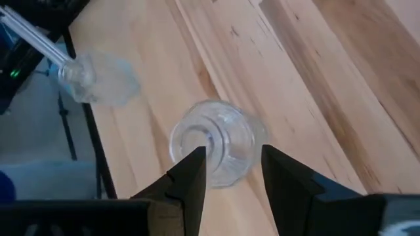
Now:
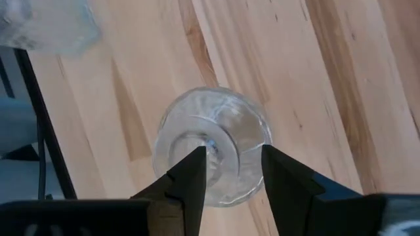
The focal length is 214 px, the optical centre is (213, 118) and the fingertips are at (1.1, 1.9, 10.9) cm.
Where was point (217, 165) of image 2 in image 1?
[215, 156]
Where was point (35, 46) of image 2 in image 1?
[98, 100]
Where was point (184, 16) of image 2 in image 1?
[195, 63]
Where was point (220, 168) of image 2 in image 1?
[217, 158]
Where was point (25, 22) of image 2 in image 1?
[92, 84]
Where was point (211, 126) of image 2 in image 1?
[212, 124]
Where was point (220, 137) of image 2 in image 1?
[218, 133]
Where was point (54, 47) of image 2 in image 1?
[109, 100]
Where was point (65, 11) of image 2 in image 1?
[116, 75]
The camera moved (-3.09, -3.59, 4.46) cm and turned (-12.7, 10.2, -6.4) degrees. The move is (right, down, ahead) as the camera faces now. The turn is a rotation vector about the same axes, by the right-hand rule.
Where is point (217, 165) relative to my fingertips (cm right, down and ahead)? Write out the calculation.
Match in image 1: (215, 156)
Lens distortion: small
Without the rotation = (215, 156) rotated by (12.7, -10.2, 6.4) degrees = (175, 106)
Parallax in y = 106 - 165 = -59 px
Pixels from centre = 106 - 118 = -12 px
Depth = (focal length × move down - pixels from centre × move ahead) / parallax = (214 × (-3.59) - (-12) × 4.46) / (-59) = (-768.26 - (-53.52)) / (-59) = -714.74 / (-59) = 12.1 cm
Right of the camera = (x - centre x) × depth / focal length = (217 - 213) × 12.1 / 214 = 0.2 cm
Down from the camera = (y - centre y) × depth / focal length = (165 - 118) × 12.1 / 214 = 2.7 cm
From the fingertips = (right, down, depth) - fingertips = (0.2, 2.7, 12.1) - (1.1, 1.9, 10.9) = (-0.9, 0.8, 1.2) cm
Would the fingertips close on that exact spot? maybe
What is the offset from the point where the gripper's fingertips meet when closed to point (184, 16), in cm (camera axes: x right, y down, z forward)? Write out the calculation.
Match in image 1: (195, 63)
Lens distortion: small
Without the rotation = (195, 63) rotated by (12.7, -10.2, 6.4) degrees = (162, 1)
Parallax in x = 162 - 184 = -22 px
Pixels from centre = 162 - 213 = -51 px
Depth = (focal length × move right - pixels from centre × move ahead) / parallax = (214 × (-3.09) - (-51) × 4.46) / (-22) = (-661.26 - (-227.46)) / (-22) = -433.8 / (-22) = 19.7 cm
Right of the camera = (x - centre x) × depth / focal length = (184 - 213) × 19.7 / 214 = -2.7 cm
Down from the camera = (y - centre y) × depth / focal length = (16 - 118) × 19.7 / 214 = -9.4 cm
From the fingertips = (right, down, depth) - fingertips = (-2.7, -9.4, 19.7) - (1.1, 1.9, 10.9) = (-3.8, -11.3, 8.8) cm
Would the fingertips close on that exact spot? no
